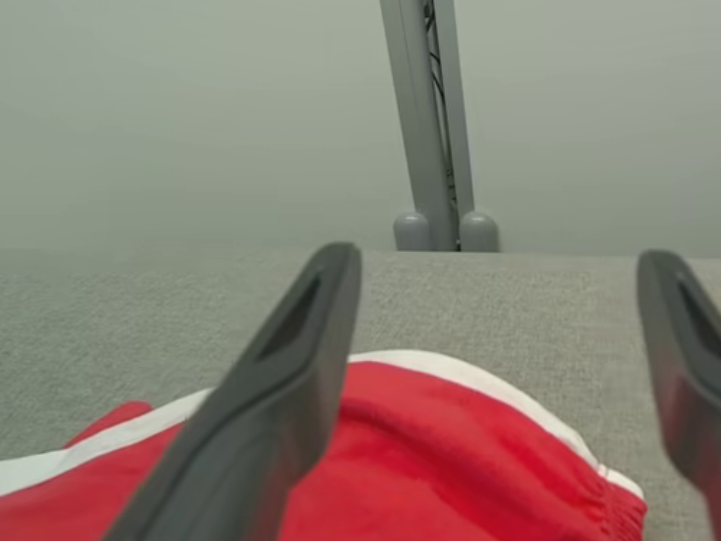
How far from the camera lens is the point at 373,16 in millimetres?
626

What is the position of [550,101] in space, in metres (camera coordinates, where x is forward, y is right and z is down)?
(0.610, 0.169, -0.153)

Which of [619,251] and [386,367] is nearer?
[386,367]

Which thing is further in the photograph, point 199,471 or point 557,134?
point 557,134

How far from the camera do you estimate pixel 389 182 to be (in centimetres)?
71.5

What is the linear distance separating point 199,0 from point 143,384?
0.443 m

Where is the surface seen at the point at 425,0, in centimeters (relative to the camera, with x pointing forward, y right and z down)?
(61.4, 5.6, -24.0)

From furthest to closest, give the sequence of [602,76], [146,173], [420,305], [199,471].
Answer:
[146,173] → [602,76] → [420,305] → [199,471]

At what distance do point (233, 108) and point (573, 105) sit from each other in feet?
1.102

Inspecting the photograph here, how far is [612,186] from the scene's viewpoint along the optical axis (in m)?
0.632

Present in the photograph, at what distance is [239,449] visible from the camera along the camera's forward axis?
0.077 meters

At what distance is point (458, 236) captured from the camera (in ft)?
2.421

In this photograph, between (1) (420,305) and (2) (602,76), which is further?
(2) (602,76)

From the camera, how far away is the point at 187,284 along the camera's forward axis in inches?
17.77

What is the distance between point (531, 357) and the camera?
0.318 meters

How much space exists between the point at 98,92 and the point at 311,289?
74.6 centimetres

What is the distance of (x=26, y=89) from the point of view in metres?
0.802

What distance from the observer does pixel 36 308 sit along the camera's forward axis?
451 millimetres

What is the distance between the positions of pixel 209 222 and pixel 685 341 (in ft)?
2.519

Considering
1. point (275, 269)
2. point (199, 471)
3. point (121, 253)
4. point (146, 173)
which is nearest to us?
point (199, 471)

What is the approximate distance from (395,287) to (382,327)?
1.72 inches

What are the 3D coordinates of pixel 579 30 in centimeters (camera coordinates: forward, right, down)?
(56.6, 18.3, -20.5)

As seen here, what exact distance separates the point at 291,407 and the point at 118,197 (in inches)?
31.78
